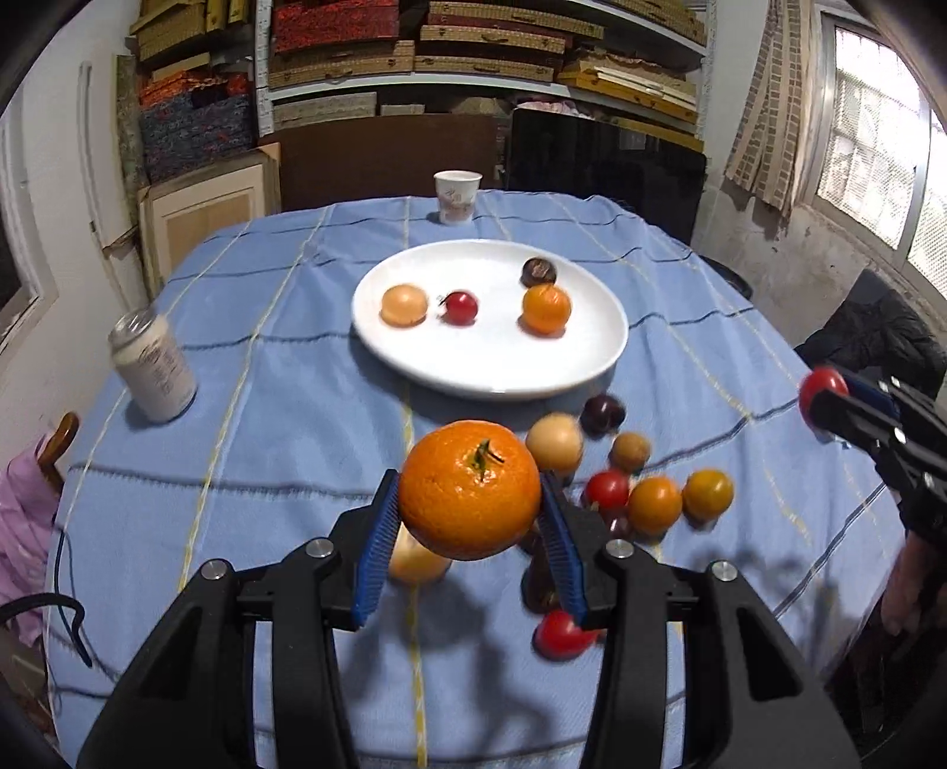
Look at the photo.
Can you confirm whether the large orange mandarin is narrower than 2cm? Answer in JSON.
Answer:
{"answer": false}
Toward the large orange mandarin in the image: is the white plate at (491, 367) moved up or down? Answer in JSON.
Answer:
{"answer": "down"}
Which is it for the large orange mandarin to reach the white plate at (491, 367): farther from the camera, or closer to it? Answer in JSON.
Answer:
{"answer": "farther"}
If someone dragged the paper cup to the white plate at (491, 367), would that drag bring the object closer to the camera or farther from it? Answer in JSON.
Answer:
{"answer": "closer"}
which way does the paper cup move in the image to get to the large orange mandarin, up or down? Answer in JSON.
Answer:
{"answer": "down"}
